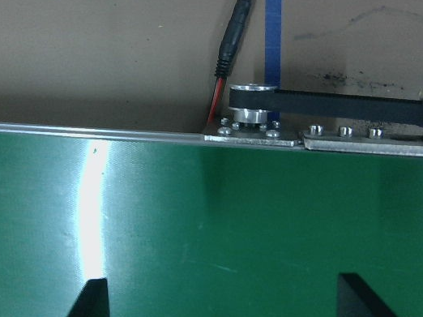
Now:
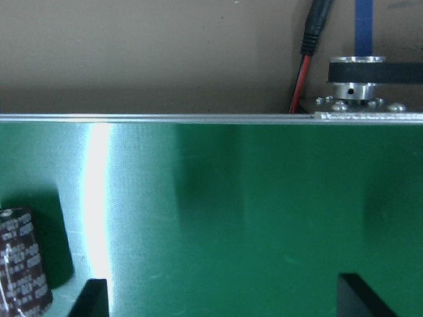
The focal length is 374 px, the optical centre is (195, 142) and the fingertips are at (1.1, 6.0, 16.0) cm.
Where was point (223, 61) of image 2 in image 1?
[148, 78]
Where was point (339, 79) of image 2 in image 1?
[236, 104]
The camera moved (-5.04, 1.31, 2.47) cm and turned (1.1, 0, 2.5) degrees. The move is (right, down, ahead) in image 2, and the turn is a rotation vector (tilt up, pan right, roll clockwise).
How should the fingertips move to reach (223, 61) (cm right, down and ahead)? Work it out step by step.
In image 1: (148, 78)
Lens distortion: small
Without the rotation = (148, 78) rotated by (-1.1, 0, -2.5) degrees = (146, 87)
Disparity in x = 146 - 223 = -77 px
Pixels from centre = 146 - 195 = -49 px
Depth = (focal length * move right - pixels from centre * move ahead) / disparity = (374 * (-5.04) - (-49) * 2.47) / (-77) = (-1884.96 - (-121.03)) / (-77) = -1763.93 / (-77) = 22.9 cm
Right of the camera = (x - centre x) * depth / focal length = (223 - 195) * 22.9 / 374 = 1.7 cm
Down from the camera = (y - centre y) * depth / focal length = (61 - 142) * 22.9 / 374 = -5.0 cm
From the fingertips = (right, down, depth) - fingertips = (1.7, -5.0, 22.9) - (1.1, 6.0, 16.0) = (0.6, -11.0, 6.9) cm
Between the fingers? no
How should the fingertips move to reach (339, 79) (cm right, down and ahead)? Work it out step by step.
In image 1: (236, 104)
Lens distortion: small
Without the rotation = (236, 104) rotated by (-1.1, 0, -2.5) degrees = (234, 109)
Disparity in x = 234 - 339 = -105 px
Pixels from centre = 234 - 195 = 39 px
Depth = (focal length * move right - pixels from centre * move ahead) / disparity = (374 * (-5.04) - 39 * 2.47) / (-105) = (-1884.96 - 96.33) / (-105) = -1981.29 / (-105) = 18.9 cm
Right of the camera = (x - centre x) * depth / focal length = (339 - 195) * 18.9 / 374 = 7.3 cm
Down from the camera = (y - centre y) * depth / focal length = (79 - 142) * 18.9 / 374 = -3.2 cm
From the fingertips = (right, down, depth) - fingertips = (7.3, -3.2, 18.9) - (1.1, 6.0, 16.0) = (6.2, -9.2, 2.9) cm
Between the fingers? no
